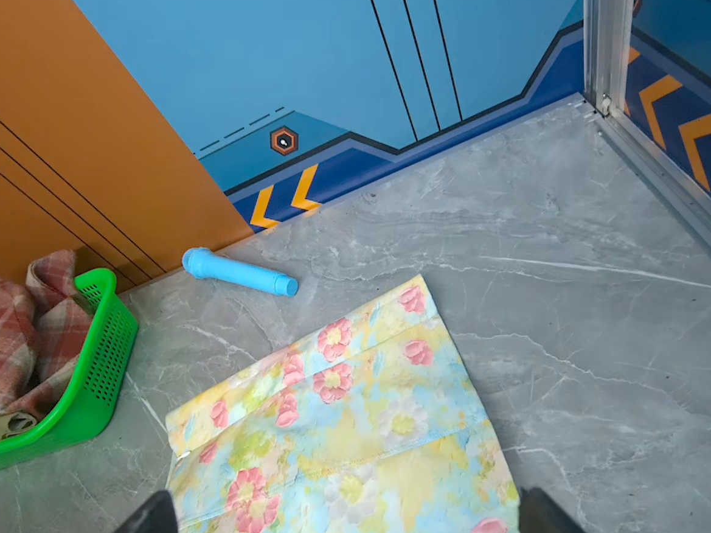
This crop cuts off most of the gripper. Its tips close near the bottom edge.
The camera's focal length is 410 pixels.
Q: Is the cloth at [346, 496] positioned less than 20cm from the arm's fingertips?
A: No.
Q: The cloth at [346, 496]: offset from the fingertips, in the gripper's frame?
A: 0.3cm to the right, 24.7cm down and 18.6cm forward.
